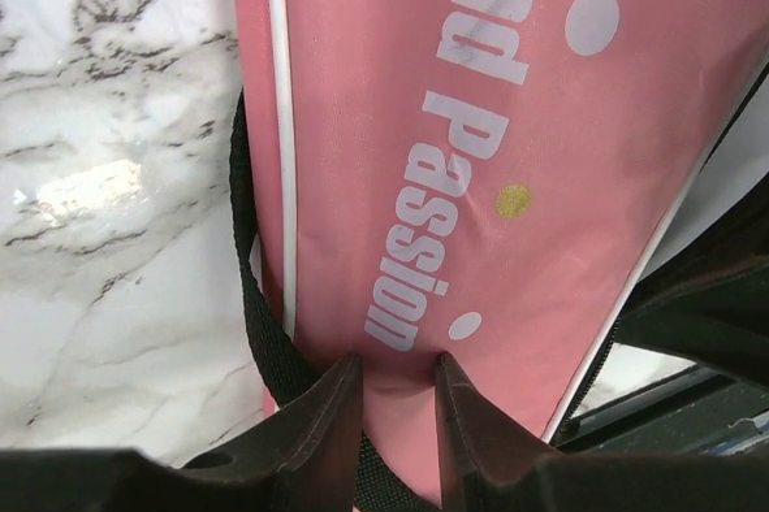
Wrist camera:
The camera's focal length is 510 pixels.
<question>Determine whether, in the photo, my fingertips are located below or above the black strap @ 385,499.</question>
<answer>above</answer>
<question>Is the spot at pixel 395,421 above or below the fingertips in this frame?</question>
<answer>below</answer>
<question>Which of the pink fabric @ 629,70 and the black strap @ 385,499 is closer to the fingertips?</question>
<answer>the black strap</answer>
